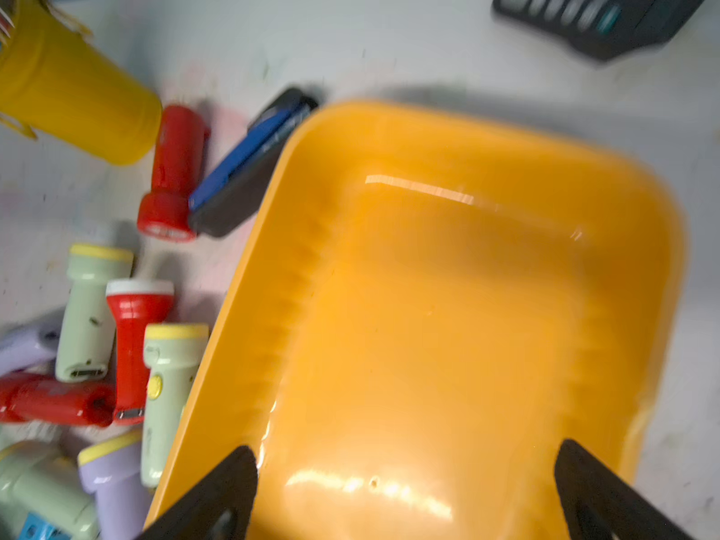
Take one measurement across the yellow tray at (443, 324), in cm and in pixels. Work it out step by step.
True size: about 26.1 cm
Opposite edges: (225, 300), (654, 395)
Size in the image = sqrt((654 - 225)^2 + (395 - 300)^2) = 439 px
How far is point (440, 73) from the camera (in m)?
0.29
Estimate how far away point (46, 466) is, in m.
0.29
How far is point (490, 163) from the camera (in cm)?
21.6
